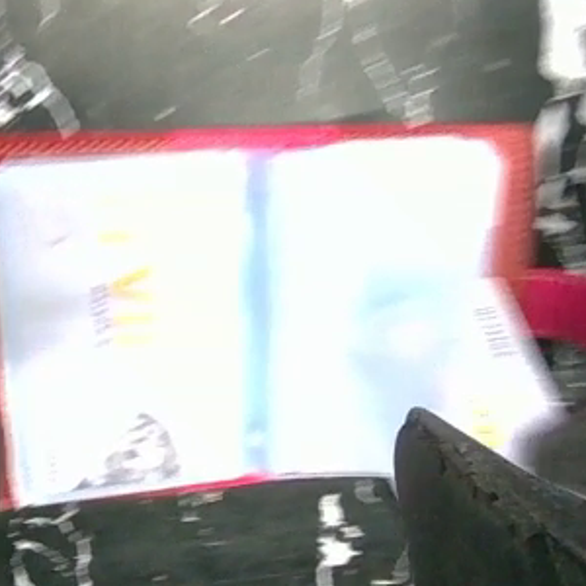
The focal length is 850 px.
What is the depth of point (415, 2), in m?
0.22
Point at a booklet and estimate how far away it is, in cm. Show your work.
Position in the image: (231, 295)
Opposite edges: (236, 132), (266, 477)
Apparent size = √((266 − 236)² + (477 − 132)²) = 346 px
Actual size ≈ 10.0 cm
Depth = focal length × actual size / apparent size = 850 × 10.0 / 346 = 24.6 cm
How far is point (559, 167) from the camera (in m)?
0.24
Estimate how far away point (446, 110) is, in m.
0.23
